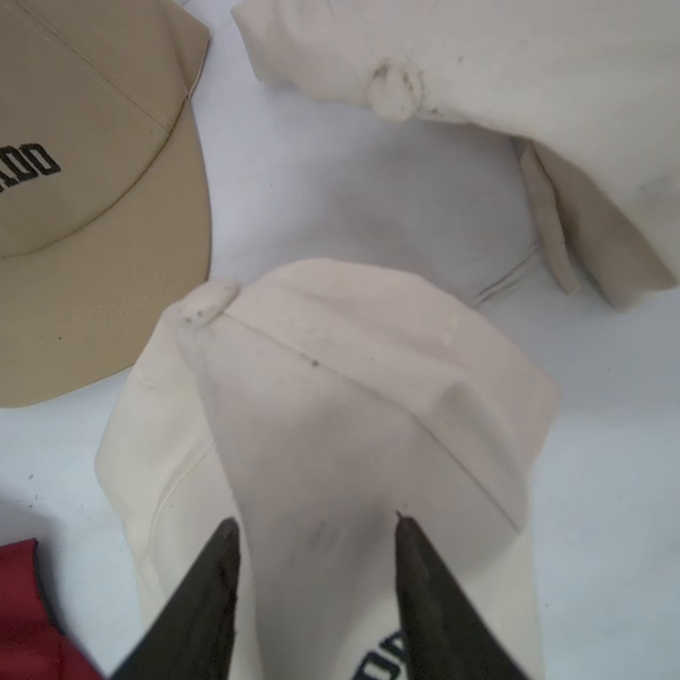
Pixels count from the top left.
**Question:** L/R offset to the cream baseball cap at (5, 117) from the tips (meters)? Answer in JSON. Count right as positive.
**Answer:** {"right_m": -0.136}

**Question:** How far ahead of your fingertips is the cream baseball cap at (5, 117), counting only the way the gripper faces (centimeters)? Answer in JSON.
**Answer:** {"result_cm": 12.1}

